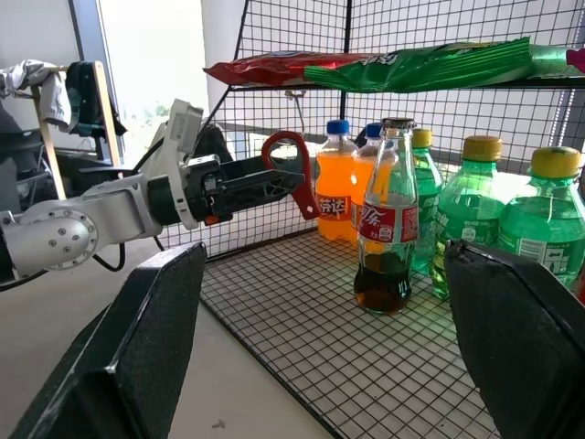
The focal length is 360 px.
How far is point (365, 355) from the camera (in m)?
0.29
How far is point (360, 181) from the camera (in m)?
0.43
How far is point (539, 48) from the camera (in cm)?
15.2
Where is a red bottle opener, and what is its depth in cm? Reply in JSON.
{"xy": [299, 164], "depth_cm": 35.9}
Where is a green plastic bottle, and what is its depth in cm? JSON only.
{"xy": [470, 200], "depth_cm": 31.5}
